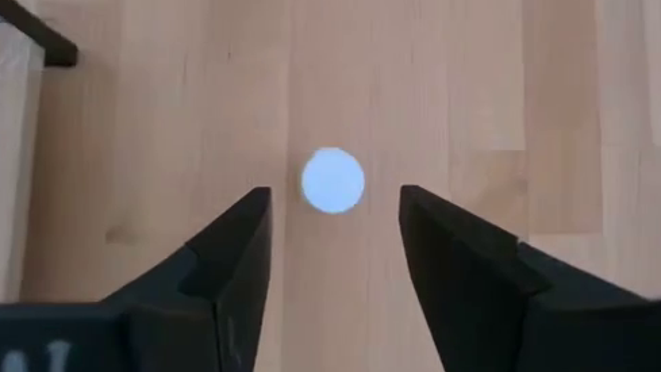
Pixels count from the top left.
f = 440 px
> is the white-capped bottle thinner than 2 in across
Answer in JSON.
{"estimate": true}
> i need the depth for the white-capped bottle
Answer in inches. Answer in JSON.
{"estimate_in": 7.2}
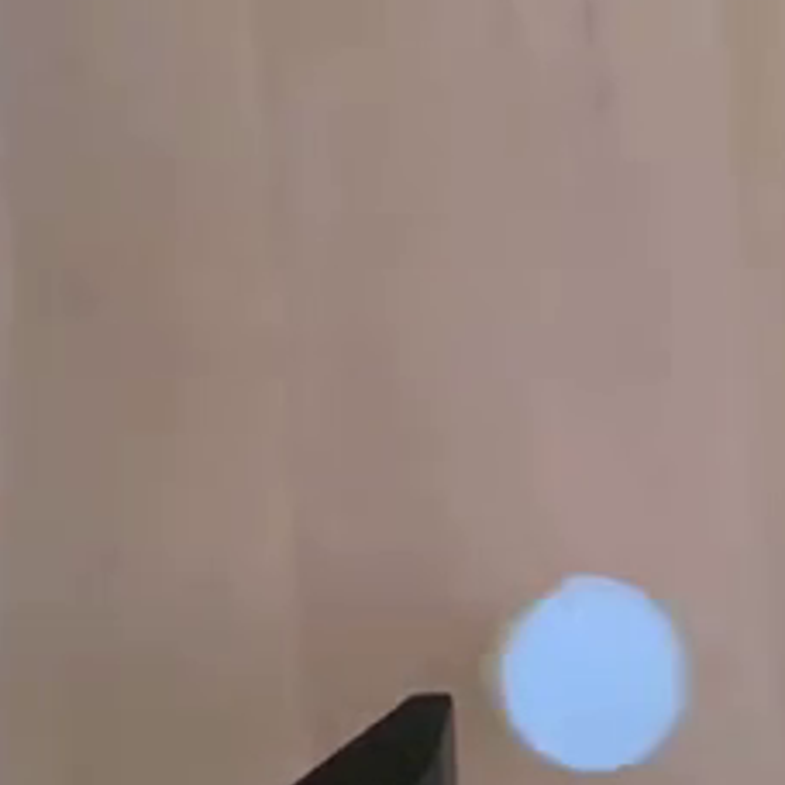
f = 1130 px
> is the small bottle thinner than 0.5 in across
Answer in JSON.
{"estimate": false}
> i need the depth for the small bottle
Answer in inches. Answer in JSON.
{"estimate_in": 6.1}
